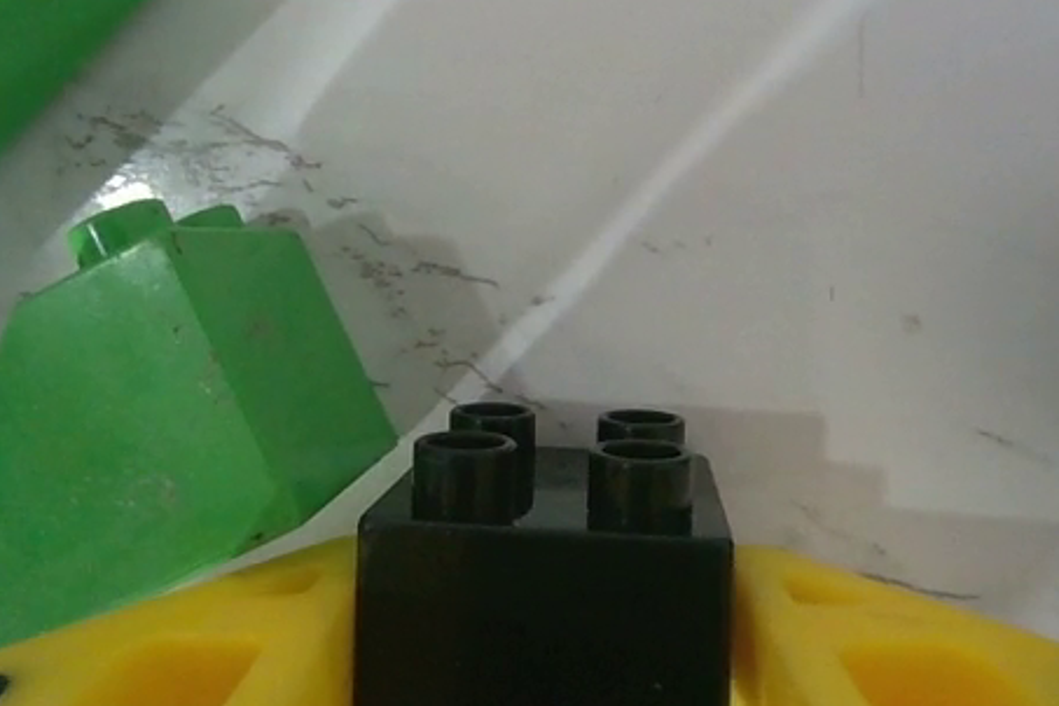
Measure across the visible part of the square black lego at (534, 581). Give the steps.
True span ≈ 3.1 cm
Opposite edges: (358, 572), (729, 593)
Span in pixels = √((729 − 358)² + (593 − 572)²) = 372 px
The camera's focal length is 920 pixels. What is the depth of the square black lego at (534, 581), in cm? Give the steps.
Distance from the camera = focal length × true span / span in pixels = 920 × 3.1 / 372 = 7.7 cm
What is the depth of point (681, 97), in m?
0.105
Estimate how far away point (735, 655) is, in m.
0.084
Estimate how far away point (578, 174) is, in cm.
10.7
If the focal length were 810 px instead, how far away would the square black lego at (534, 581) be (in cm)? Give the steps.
Distance from the camera = focal length × true span / span in pixels = 810 × 3.1 / 372 = 6.8 cm
